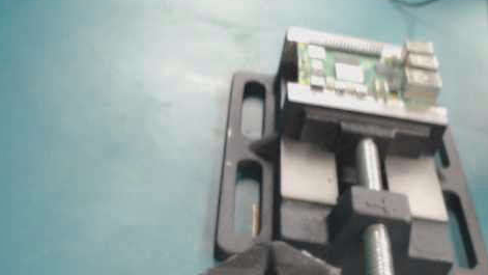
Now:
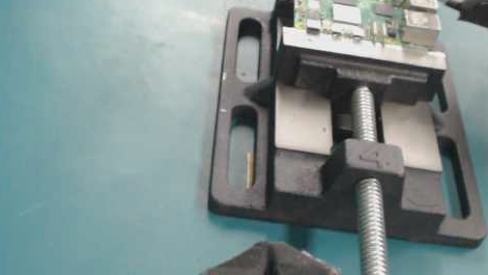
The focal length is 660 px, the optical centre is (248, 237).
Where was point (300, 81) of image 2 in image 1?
[305, 135]
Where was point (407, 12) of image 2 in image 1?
[408, 71]
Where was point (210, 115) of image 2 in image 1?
[216, 169]
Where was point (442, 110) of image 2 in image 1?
[445, 166]
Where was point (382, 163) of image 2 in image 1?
[389, 209]
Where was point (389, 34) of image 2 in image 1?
[390, 91]
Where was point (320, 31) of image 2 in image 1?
[324, 88]
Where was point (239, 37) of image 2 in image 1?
[244, 98]
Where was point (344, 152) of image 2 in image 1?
[350, 198]
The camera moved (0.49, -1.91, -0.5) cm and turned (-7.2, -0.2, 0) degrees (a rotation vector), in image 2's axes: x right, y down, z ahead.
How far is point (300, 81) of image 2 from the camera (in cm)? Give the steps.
Same point in image 1: (305, 135)
Lens distortion: small
Corrected for the turn = (305, 135) rotated by (7.2, 0.2, 0) degrees = (309, 48)
Shift in y = 48 − 81 = -33 px
Pixels from centre = 48 − 237 = -189 px
Depth = (focal length × move down − pixels from centre × move ahead) / shift = (660 × (-1.91) − (-189) × (-0.5)) / (-33) = (-1260.6 − 94.5) / (-33) = -1355.1 / (-33) = 41.1 cm
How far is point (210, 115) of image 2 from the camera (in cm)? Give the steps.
Same point in image 1: (216, 169)
Lens distortion: small
Corrected for the turn = (216, 169) rotated by (7.2, 0.2, 0) degrees = (218, 84)
Shift in y = 84 − 115 = -31 px
Pixels from centre = 84 − 237 = -153 px
Depth = (focal length × move down − pixels from centre × move ahead) / shift = (660 × (-1.91) − (-153) × (-0.5)) / (-31) = (-1260.6 − 76.5) / (-31) = -1337.1 / (-31) = 43.1 cm
